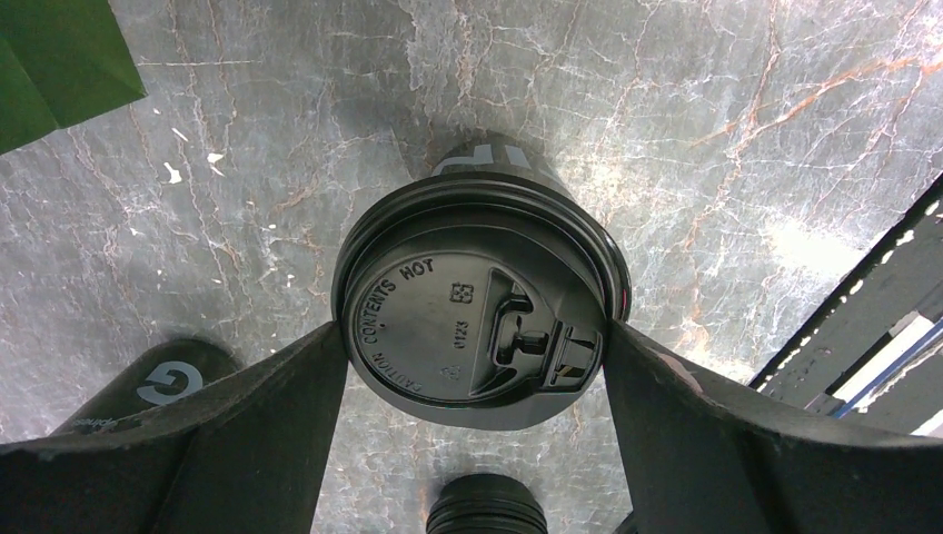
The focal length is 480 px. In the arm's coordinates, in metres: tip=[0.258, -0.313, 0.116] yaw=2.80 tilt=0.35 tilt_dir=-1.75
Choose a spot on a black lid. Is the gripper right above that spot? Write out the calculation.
Black lid: pixel (473, 303)
Spot straight below the gripper: (472, 328)
Offset right in the image ~ 0.001 m
Offset up in the image ~ 0.013 m
Image right, in the arm's axes = (cos(yaw), sin(yaw)) = (cos(2.80), sin(2.80)) = (-0.942, 0.335)
Image up, in the arm's axes = (-sin(yaw), cos(yaw)) = (-0.335, -0.942)
Move = offset right * image right + offset up * image up = 0.001 * (-0.942, 0.335) + 0.013 * (-0.335, -0.942) = (-0.005, -0.012) m
Target = tip + move = (0.258, -0.313) + (-0.005, -0.012) = (0.253, -0.325) m
Distance to move = sqrt((-0.005)**2 + (-0.012)**2) = 0.013 m
Lined up (within 0.02 m)? 0.013 < 0.02, so yes
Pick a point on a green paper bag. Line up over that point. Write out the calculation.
Green paper bag: pixel (70, 78)
Spot straight below the gripper: (472, 328)
Offset right in the image ~ -0.153 m
Offset up in the image ~ 0.063 m
Image right, in the arm's axes = (cos(yaw), sin(yaw)) = (cos(2.80), sin(2.80)) = (-0.942, 0.335)
Image up, in the arm's axes = (-sin(yaw), cos(yaw)) = (-0.335, -0.942)
Move = offset right * image right + offset up * image up = -0.153 * (-0.942, 0.335) + 0.063 * (-0.335, -0.942) = (0.123, -0.111) m
Target = tip + move = (0.258, -0.313) + (0.123, -0.111) = (0.381, -0.424) m
Distance to move = sqrt(0.123**2 + (-0.111)**2) = 0.166 m
Lined up to begin with (within 0.02 m)? 0.166 >= 0.02, so no
